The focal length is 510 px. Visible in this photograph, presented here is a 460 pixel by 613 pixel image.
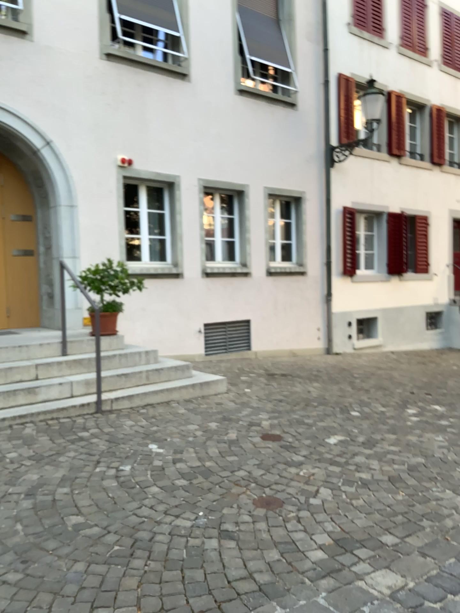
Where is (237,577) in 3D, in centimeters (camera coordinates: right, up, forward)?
(4, -131, 242)

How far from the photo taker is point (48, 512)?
115 inches

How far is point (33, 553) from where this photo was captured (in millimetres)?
2518

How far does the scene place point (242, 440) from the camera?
4211mm

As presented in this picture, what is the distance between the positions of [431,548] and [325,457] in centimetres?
124

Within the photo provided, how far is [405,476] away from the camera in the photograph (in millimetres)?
3643

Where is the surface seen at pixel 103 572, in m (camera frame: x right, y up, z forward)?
(-0.59, -1.27, 2.39)

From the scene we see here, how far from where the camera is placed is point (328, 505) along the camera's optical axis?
316 centimetres

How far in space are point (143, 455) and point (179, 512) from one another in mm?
975

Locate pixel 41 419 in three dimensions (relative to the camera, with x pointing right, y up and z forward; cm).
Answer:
(-175, -111, 478)

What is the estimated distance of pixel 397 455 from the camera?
3.90m

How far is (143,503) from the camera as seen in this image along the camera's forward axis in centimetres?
309

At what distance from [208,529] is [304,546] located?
0.53m

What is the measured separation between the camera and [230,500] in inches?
125

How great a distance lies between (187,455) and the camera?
153 inches
